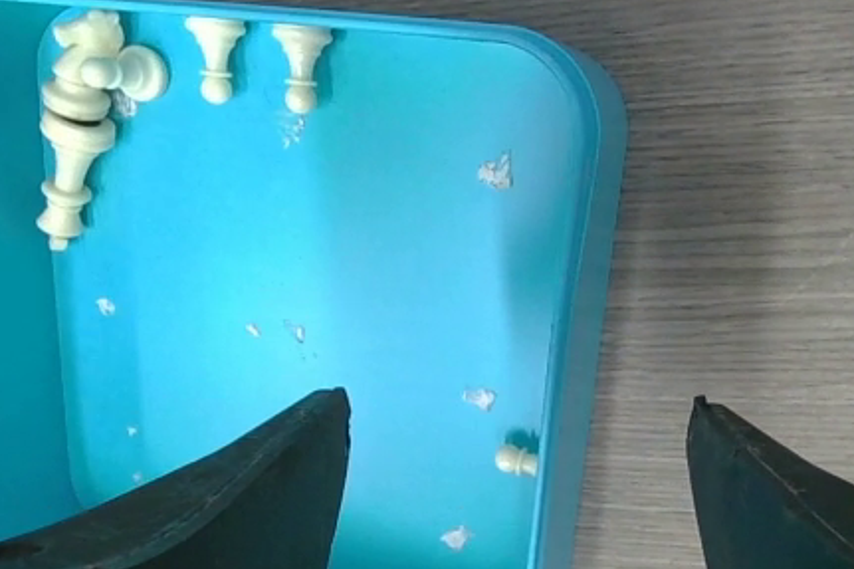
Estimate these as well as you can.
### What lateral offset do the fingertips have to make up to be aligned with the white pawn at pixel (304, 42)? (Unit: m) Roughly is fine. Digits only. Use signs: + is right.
-0.06

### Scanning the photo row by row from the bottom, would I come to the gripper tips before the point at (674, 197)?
yes

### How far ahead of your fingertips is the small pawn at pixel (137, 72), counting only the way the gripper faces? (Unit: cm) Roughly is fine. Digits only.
12

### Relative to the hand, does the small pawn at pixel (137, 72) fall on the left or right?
left

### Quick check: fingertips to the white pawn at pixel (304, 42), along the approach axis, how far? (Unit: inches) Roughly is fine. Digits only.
4

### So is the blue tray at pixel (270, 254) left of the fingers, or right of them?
left

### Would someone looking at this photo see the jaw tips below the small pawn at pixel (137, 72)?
yes

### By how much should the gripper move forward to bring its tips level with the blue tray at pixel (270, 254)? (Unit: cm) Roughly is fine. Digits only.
9

